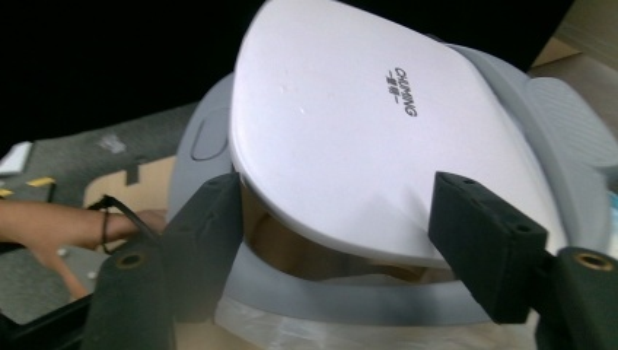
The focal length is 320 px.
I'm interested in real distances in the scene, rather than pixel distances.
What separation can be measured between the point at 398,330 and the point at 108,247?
0.299 metres

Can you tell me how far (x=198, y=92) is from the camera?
1.385 meters

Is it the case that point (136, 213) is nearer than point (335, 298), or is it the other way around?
point (335, 298)

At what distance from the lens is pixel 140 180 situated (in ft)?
1.616

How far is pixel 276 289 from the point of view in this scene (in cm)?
12.0

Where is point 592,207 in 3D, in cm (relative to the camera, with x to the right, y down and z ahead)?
(12.3, 1.4, 13.6)

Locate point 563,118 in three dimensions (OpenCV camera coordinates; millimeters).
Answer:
(133, -30, 163)

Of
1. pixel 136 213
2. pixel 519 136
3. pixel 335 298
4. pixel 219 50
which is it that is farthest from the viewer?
pixel 219 50

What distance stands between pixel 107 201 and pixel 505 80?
359 mm

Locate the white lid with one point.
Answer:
(365, 131)

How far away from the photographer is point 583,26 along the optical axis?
1.659 metres

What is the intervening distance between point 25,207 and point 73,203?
1.223m

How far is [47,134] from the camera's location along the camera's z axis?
135.3 cm

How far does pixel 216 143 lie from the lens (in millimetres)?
169

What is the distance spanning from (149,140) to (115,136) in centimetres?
19.0

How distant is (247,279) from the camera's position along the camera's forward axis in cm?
12.2

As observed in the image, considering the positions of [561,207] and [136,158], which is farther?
[136,158]

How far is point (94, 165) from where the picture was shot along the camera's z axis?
1452 mm
